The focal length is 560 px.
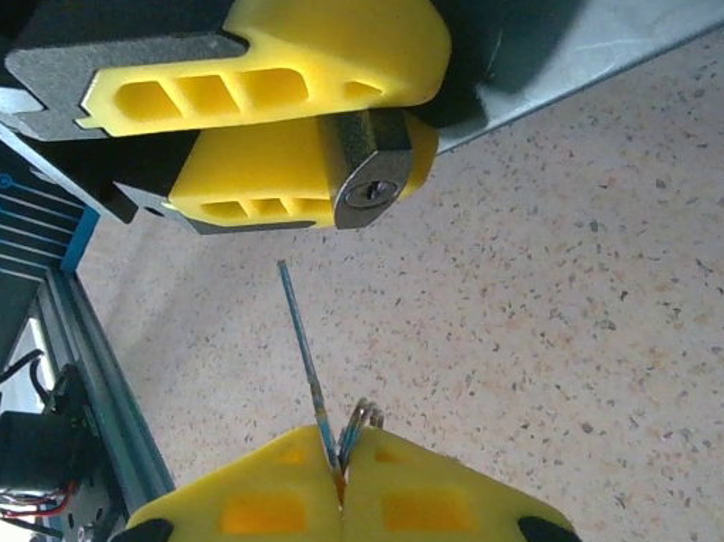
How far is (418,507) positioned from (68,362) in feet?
1.82

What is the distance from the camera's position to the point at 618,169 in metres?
0.21

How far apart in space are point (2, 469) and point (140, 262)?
195 mm

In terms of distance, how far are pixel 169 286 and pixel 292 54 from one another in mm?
392

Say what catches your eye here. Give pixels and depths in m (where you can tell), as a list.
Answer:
- tabletop (617, 289): 0.203 m
- round keyway (371, 193): 0.112 m
- key (306, 357)

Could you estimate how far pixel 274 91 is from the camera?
0.09 meters

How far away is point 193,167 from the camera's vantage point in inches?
4.88

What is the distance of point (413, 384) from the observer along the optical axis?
0.833ft

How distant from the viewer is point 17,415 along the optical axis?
0.43 metres

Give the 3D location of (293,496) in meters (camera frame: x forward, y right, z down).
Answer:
(0.071, -0.009, 0.029)

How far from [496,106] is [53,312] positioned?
65.8 cm

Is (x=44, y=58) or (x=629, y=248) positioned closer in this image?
(x=44, y=58)

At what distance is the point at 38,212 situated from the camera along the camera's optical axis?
2.176 feet

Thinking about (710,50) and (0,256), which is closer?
(710,50)

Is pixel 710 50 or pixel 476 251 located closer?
pixel 710 50

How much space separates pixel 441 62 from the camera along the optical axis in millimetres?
98

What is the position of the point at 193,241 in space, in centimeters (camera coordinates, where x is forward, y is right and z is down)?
(43.9, -13.5, -2.4)

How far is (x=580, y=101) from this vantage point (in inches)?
9.17
